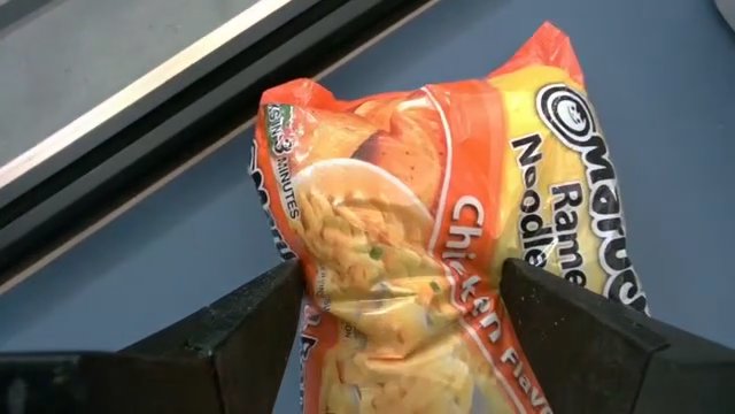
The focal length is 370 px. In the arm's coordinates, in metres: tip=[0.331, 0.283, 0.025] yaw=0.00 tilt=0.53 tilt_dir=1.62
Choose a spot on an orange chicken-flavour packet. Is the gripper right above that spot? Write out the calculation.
Orange chicken-flavour packet: pixel (425, 240)
Going straight down, the gripper lands at: (405, 275)
Gap right in the picture ≈ 0.005 m
Gap up in the picture ≈ 0.009 m
Picture right, in the arm's axes = (cos(yaw), sin(yaw)) = (cos(0.00), sin(0.00)) = (1.000, 0.000)
Picture up, in the arm's axes = (-sin(yaw), cos(yaw)) = (0.000, 1.000)
Move = gap right × picture right + gap up × picture up = 0.005 × (1.000, 0.000) + 0.009 × (0.000, 1.000) = (0.005, 0.009) m
Target = tip + move = (0.331, 0.283) + (0.005, 0.009) = (0.336, 0.292) m
Distance to move = √(0.005² + 0.009²) = 0.010 m
Lined up (within 0.02 m)? 0.010 < 0.02, so yes
